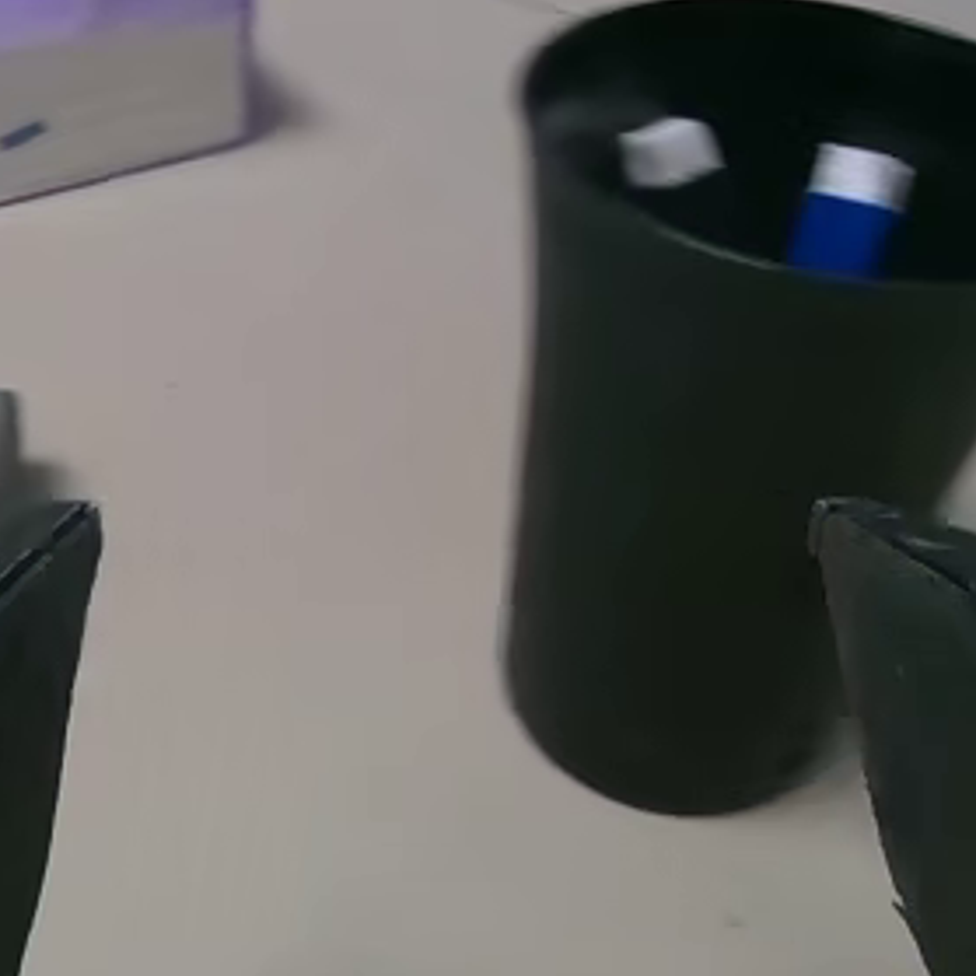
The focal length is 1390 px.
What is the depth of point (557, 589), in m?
0.218
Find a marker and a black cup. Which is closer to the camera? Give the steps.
Marker: pixel (858, 194), depth ≈ 21.1 cm
Black cup: pixel (725, 386), depth ≈ 16.9 cm
Comparison: 16.9 < 21.1
Closer to the camera: black cup
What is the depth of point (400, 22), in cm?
48.4
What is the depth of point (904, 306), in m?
0.154
